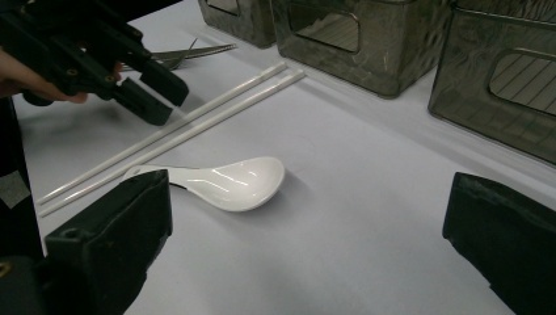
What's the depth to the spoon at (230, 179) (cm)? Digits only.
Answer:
18.8
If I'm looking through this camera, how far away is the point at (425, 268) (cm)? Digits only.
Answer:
14.0
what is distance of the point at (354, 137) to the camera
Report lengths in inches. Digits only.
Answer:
8.3
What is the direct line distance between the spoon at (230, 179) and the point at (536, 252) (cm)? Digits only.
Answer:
15.4
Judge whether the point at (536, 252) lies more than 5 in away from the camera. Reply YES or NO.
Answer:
NO
